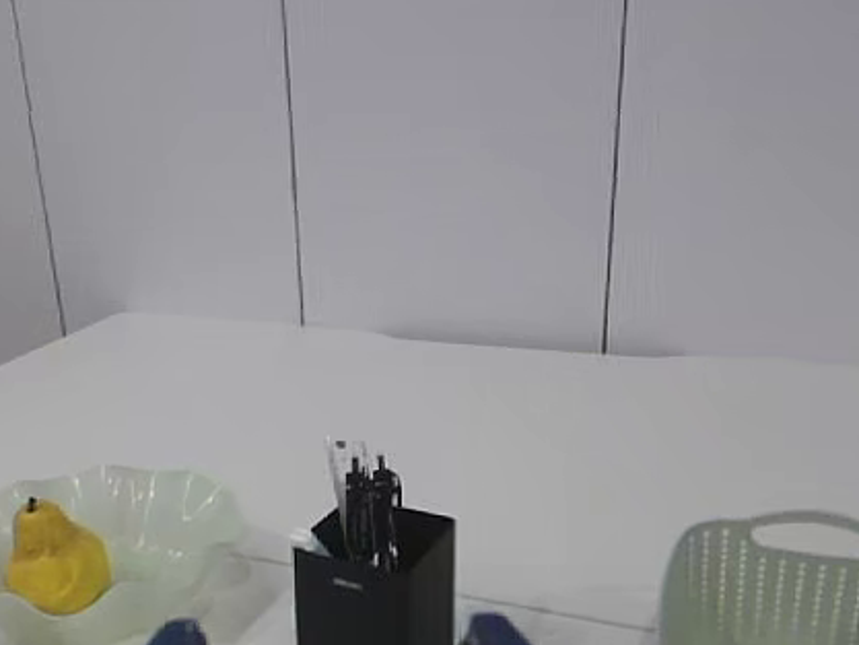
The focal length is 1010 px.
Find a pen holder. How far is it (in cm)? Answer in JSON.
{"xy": [373, 627], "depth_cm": 56.5}
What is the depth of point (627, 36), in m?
1.069
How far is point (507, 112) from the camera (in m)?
1.154
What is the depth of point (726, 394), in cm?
105.0
